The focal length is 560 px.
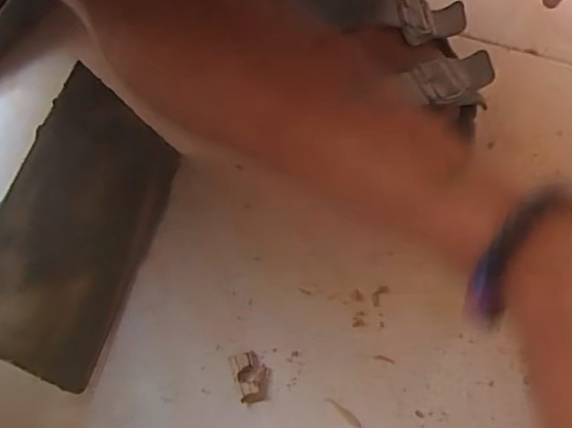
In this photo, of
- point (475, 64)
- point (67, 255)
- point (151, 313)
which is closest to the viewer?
point (67, 255)

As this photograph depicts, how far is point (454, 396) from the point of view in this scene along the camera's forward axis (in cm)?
29.9

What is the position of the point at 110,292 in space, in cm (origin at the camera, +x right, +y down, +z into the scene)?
(-9.7, 4.4, 30.5)

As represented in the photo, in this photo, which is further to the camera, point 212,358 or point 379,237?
point 379,237

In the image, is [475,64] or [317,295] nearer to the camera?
[317,295]

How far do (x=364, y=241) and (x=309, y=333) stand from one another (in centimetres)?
6.8

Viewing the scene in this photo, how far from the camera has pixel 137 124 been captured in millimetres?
347

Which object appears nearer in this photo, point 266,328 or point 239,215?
point 266,328

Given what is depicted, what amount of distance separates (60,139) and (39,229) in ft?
0.167

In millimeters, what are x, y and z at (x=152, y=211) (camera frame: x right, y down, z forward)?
(-83, -1, 345)

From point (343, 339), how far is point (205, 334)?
7.6cm

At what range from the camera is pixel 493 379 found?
30.4 centimetres

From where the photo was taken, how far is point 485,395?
29.9 centimetres

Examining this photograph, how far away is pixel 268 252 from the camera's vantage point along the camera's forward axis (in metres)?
0.338

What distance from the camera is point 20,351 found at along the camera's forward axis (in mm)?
254

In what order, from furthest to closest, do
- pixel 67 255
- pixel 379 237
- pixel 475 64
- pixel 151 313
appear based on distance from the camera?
pixel 475 64, pixel 379 237, pixel 151 313, pixel 67 255

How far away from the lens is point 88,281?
29.4cm

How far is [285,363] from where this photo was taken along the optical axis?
30.2 cm

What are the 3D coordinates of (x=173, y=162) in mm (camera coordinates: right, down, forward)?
(-75, -34, 369)

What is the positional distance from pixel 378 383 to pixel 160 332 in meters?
0.121

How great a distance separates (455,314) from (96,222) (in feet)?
0.679

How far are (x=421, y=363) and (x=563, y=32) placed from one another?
309 mm

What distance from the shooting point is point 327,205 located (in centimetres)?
35.4
